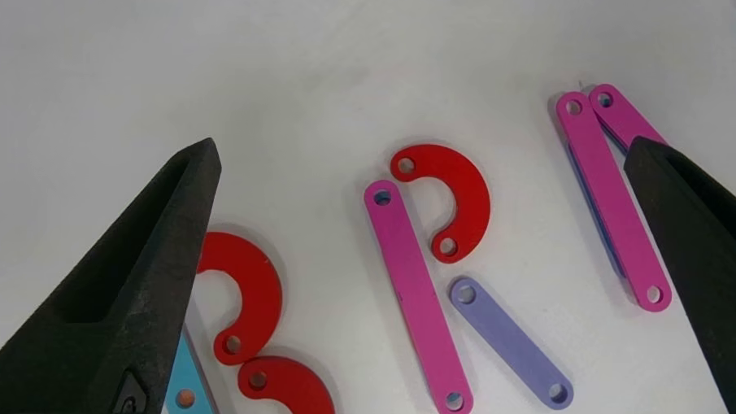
- Please compare the spot at pixel x=124, y=369 and the spot at pixel x=94, y=28 and say which is nearer to the camera.
a: the spot at pixel x=124, y=369
b: the spot at pixel x=94, y=28
- a
- How much distance separates the camera from the spot at pixel x=259, y=239?
a: 29.2 cm
b: 18.8 cm
c: 12.1 cm
- a
- distance camera the spot at pixel x=574, y=242
a: 29.6 cm
b: 109.0 cm
c: 15.4 cm
d: 56.8 cm
- a
- How long would a straight line from the spot at pixel x=574, y=242 to the spot at pixel x=259, y=239 be?
a: 17.7 cm
b: 9.5 cm
- a
- Checking: how far is the spot at pixel x=669, y=30 from my camera right now?
a: 6.9 cm
b: 31.2 cm
c: 14.6 cm
d: 3.2 cm
- b
